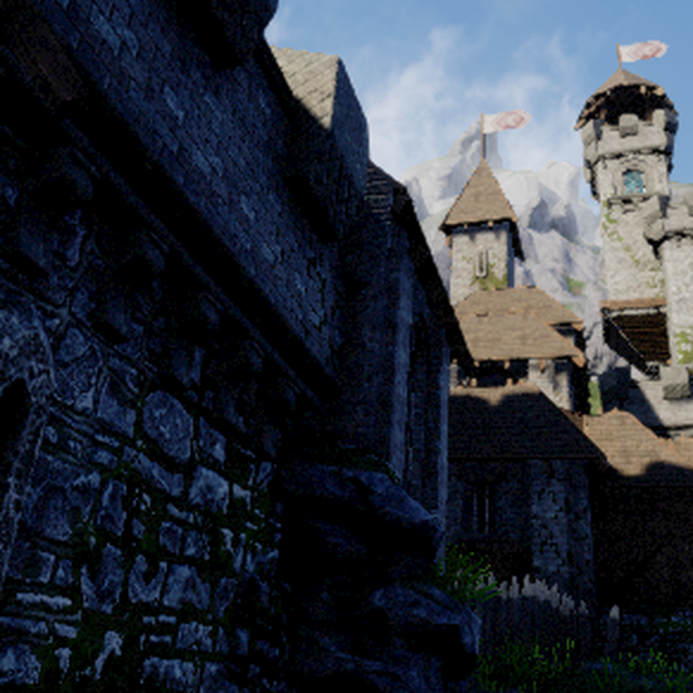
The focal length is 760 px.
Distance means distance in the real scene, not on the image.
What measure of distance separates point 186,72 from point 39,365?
9.83ft

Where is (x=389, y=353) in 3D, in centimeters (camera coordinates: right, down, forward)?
(73, 10, 1324)

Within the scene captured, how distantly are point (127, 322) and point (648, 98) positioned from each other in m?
65.8

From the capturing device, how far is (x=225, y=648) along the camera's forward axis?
24.4ft

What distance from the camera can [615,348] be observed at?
58123 millimetres

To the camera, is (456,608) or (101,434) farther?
(456,608)

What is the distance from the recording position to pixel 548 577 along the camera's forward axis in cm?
2156

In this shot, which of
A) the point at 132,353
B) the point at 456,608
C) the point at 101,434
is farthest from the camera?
the point at 456,608

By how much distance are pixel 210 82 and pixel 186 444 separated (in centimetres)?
332

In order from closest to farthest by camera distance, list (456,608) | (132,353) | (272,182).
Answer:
(132,353), (272,182), (456,608)

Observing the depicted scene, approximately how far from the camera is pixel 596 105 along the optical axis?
66.2m

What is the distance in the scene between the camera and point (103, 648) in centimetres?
564

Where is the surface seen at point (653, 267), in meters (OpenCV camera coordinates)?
(22.13, -5.81, 55.56)

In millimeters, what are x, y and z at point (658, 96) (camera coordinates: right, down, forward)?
(25606, -20723, 62802)

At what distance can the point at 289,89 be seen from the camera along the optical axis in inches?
347

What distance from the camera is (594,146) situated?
200 feet

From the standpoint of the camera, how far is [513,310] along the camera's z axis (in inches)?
1353

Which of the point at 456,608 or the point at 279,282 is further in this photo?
the point at 456,608

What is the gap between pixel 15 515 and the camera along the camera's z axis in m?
4.65

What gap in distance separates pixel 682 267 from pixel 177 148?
52.0 m

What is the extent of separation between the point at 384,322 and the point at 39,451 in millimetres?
8820

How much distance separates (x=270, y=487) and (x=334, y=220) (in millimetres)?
3238
